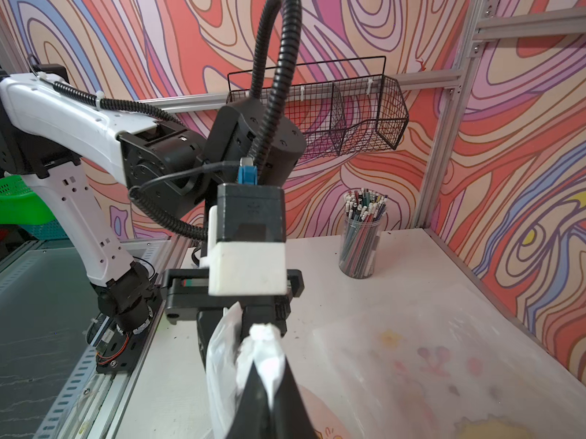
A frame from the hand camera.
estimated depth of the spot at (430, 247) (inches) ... 27.6
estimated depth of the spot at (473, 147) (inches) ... 24.8
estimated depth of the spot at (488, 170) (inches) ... 23.6
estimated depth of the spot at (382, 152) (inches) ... 27.8
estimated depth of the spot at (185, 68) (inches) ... 21.7
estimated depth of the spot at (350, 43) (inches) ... 22.6
